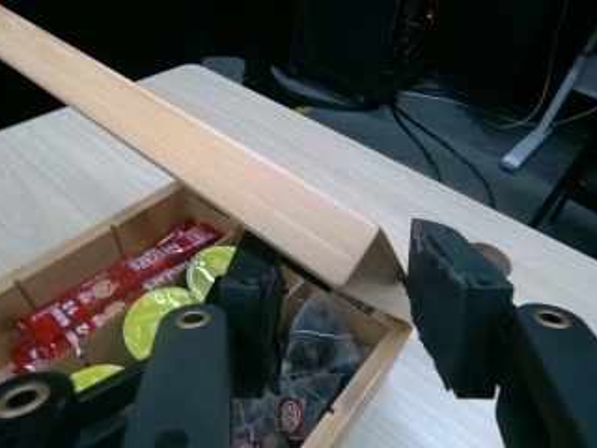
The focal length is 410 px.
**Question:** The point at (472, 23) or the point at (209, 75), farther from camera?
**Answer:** The point at (472, 23).

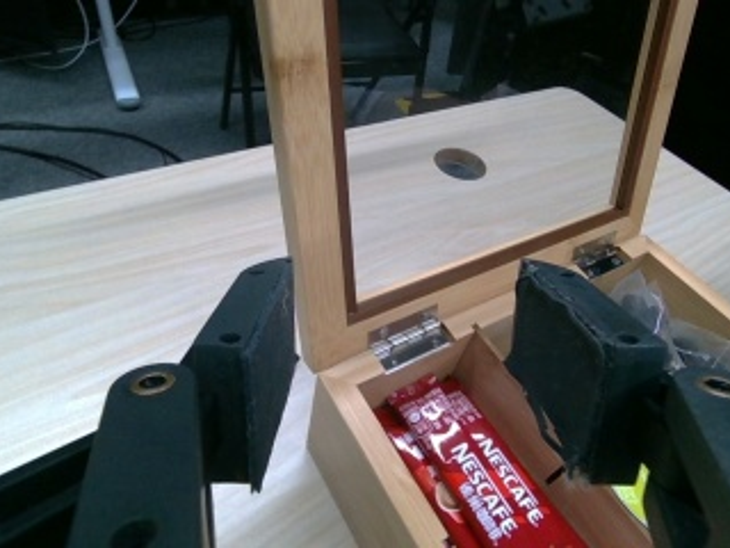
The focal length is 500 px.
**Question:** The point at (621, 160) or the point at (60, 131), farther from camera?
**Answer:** The point at (60, 131).

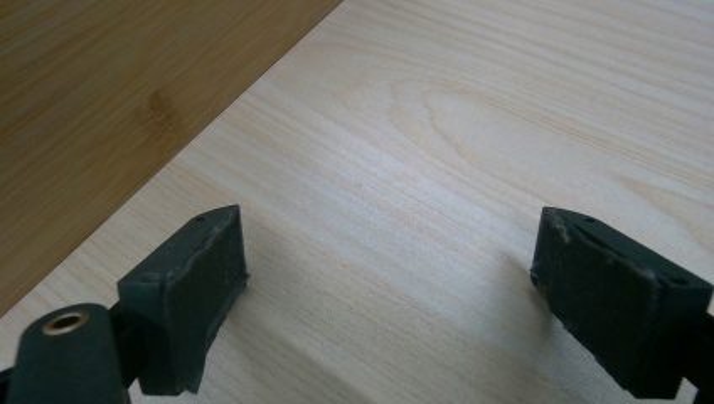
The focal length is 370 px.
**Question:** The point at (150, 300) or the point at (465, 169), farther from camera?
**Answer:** The point at (465, 169).

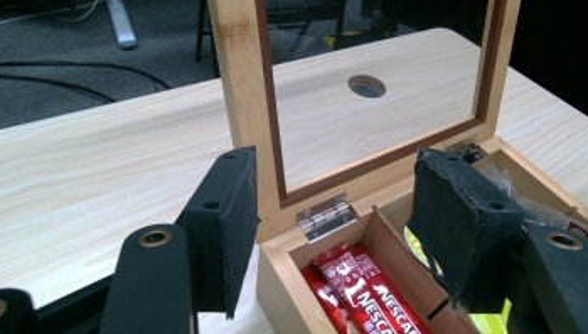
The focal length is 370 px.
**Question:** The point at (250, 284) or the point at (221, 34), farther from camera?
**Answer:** The point at (250, 284).

